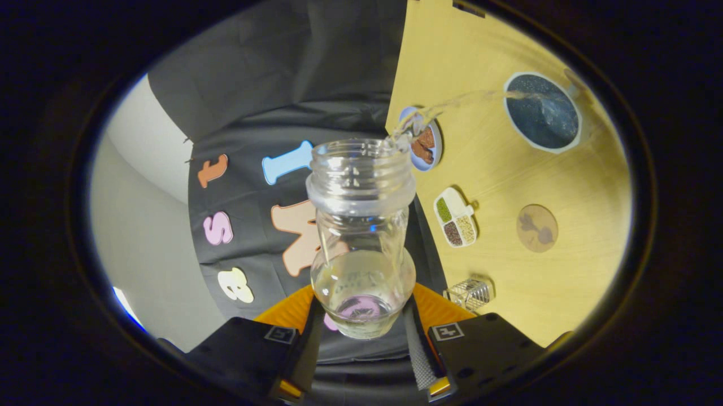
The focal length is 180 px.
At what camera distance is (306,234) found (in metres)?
0.763

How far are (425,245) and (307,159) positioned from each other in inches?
27.04

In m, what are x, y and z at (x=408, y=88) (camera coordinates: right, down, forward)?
(0.113, -0.386, 0.399)

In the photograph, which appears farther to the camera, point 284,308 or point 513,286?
point 513,286

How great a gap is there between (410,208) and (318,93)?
0.848 meters

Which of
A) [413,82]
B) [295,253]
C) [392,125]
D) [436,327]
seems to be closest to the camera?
[436,327]

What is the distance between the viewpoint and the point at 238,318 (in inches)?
2.51

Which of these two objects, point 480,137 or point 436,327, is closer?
point 436,327

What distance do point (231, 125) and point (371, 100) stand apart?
90.2 cm

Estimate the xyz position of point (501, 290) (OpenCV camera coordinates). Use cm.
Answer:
(28.3, 19.4, 27.8)

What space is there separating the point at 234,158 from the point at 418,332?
3.981 ft

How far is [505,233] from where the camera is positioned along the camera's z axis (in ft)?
0.852

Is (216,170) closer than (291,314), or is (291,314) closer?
(291,314)

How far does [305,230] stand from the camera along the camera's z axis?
0.765 metres

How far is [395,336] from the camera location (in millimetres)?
644

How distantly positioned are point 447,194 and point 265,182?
0.820m

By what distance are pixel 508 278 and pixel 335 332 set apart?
30.61 inches

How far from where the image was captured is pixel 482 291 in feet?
1.017

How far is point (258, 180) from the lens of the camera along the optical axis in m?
0.828

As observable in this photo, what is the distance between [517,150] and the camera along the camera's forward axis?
0.186m

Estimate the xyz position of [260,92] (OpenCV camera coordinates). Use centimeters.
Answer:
(-58.5, -74.1, 67.7)

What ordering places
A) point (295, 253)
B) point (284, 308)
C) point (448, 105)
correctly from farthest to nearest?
point (295, 253) → point (448, 105) → point (284, 308)

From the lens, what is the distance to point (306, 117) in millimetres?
845
